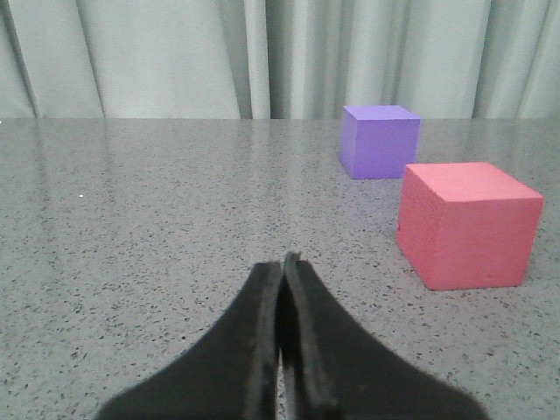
Ranking the point at column 433, row 75 and the point at column 309, row 211 by distance from the camera, which comes out farther?
(A) the point at column 309, row 211
(B) the point at column 433, row 75
-> (B)
For this photo, is the point at column 252, row 200 or the point at column 3, row 23 closer to the camera?
(A) the point at column 252, row 200
(B) the point at column 3, row 23
-> (A)
Of the two, the point at column 429, row 122 and the point at column 500, row 380, which is closest to the camera?
(A) the point at column 500, row 380
(B) the point at column 429, row 122
-> (A)
How far away from the viewer does the point at column 508, row 355 sit?
(A) 10 centimeters
(B) 21 centimeters
(C) 5 centimeters
-> (B)
What distance is there between the point at column 429, row 122 and the point at column 433, row 75?
(A) 13 centimeters
(B) 2 centimeters
(C) 7 centimeters
(D) 4 centimeters
-> (C)
